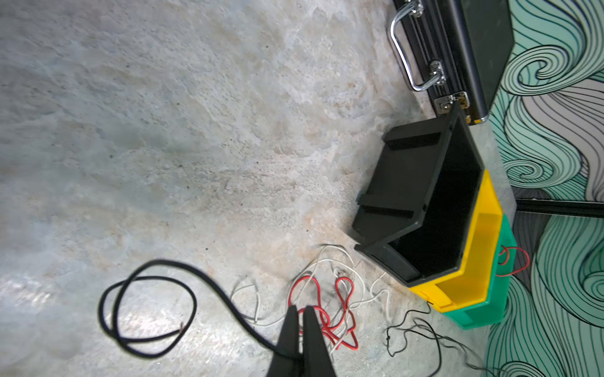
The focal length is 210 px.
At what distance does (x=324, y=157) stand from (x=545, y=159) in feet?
2.45

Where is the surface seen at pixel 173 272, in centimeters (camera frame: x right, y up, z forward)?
(-9.0, -5.3, 15.3)

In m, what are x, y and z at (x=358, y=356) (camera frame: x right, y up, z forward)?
(0.079, -0.198, 0.276)

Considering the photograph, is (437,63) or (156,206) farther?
(437,63)

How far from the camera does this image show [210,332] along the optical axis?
0.17m

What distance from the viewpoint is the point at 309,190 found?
0.22 m

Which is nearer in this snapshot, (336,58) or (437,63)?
(336,58)

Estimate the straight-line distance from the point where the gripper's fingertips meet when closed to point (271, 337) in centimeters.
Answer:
13.4

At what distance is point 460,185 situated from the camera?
0.28m

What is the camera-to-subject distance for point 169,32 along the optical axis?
146 millimetres

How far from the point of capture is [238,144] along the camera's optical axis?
0.18 m

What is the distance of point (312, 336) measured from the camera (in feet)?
0.24

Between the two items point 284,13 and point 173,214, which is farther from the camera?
point 284,13

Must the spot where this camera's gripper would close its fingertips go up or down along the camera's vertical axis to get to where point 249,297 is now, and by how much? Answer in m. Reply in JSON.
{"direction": "down", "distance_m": 0.034}

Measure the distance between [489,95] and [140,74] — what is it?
44.1 cm

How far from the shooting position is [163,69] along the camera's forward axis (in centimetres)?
14.5

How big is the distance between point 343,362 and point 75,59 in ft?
1.16

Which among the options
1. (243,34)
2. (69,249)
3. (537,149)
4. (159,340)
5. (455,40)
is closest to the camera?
(69,249)

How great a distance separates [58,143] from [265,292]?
171mm

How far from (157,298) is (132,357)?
37 mm

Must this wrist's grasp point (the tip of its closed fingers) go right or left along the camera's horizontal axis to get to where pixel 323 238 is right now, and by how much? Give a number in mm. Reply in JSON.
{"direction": "right", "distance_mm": 29}

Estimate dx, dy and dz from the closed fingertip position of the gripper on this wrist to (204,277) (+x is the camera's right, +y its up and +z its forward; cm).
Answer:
(-7.2, -1.0, 7.2)

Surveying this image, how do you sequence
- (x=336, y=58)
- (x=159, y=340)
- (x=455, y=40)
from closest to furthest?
(x=159, y=340) → (x=336, y=58) → (x=455, y=40)

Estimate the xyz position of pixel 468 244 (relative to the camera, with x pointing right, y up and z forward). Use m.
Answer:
(0.208, -0.058, 0.257)

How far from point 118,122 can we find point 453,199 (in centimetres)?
35.7

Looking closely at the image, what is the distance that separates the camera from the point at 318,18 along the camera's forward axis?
21.6 cm

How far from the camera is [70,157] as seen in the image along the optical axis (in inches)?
4.80
